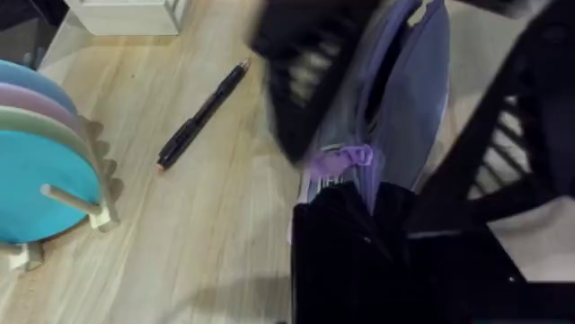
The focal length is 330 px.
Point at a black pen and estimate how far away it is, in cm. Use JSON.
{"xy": [176, 145], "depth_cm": 30.5}
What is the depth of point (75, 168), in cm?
24.0
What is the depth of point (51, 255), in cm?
27.8
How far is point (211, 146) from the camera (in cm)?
30.9
